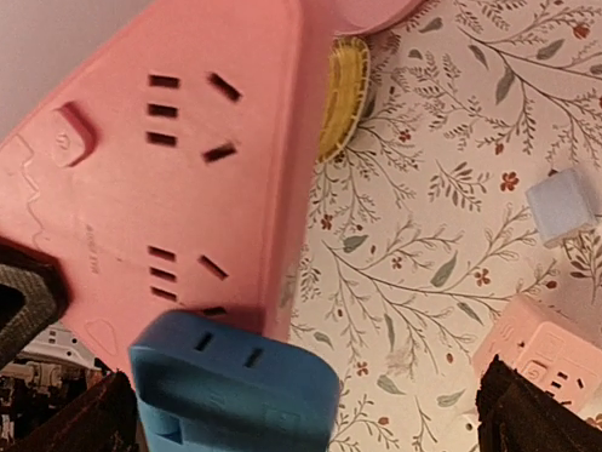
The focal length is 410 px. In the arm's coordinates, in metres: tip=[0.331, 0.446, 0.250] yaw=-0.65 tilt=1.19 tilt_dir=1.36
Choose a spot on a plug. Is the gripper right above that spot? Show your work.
Plug: pixel (234, 407)
Where the gripper would land: (308, 398)
Gap right in the picture ≈ -0.007 m
Gap up in the picture ≈ -0.003 m
Picture right, in the arm's axes = (cos(yaw), sin(yaw)) = (cos(-0.65), sin(-0.65)) = (0.796, -0.605)
Picture up, in the arm's axes = (-sin(yaw), cos(yaw)) = (0.605, 0.796)
Move = gap right × picture right + gap up × picture up = -0.007 × (0.796, -0.605) + (-0.003) × (0.605, 0.796) = (-0.007, 0.002) m
Goal = tip + move = (0.331, 0.446) + (-0.007, 0.002) = (0.324, 0.448) m
Length of the move = √((-0.007)² + 0.002²) = 0.007 m
Lined up (within 0.02 m)? 0.007 < 0.02, so yes
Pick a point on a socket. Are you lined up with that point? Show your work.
Socket: pixel (156, 142)
Where the gripper would land: (308, 398)
Gap right in the picture ≈ 0.007 m (as if seen from straight overhead; perspective puts the point's pixel left of the landing spot)
Gap up in the picture ≈ 0.049 m
Picture right, in the arm's axes = (cos(yaw), sin(yaw)) = (cos(-0.65), sin(-0.65)) = (0.796, -0.605)
Picture up, in the arm's axes = (-sin(yaw), cos(yaw)) = (0.605, 0.796)
Move = gap right × picture right + gap up × picture up = 0.007 × (0.796, -0.605) + 0.049 × (0.605, 0.796) = (0.035, 0.035) m
Goal = tip + move = (0.331, 0.446) + (0.035, 0.035) = (0.366, 0.481) m
Length of the move = √(0.035² + 0.035²) = 0.049 m
Lined up (within 0.02 m)? 0.049 ≥ 0.02, so no
